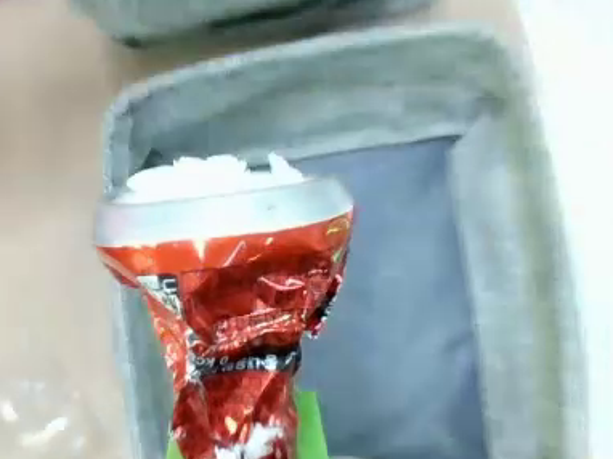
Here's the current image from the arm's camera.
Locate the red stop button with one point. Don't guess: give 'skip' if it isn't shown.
skip

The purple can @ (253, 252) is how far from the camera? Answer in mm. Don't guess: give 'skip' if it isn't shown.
skip

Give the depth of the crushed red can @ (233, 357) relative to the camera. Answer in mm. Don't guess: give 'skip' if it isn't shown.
107 mm.

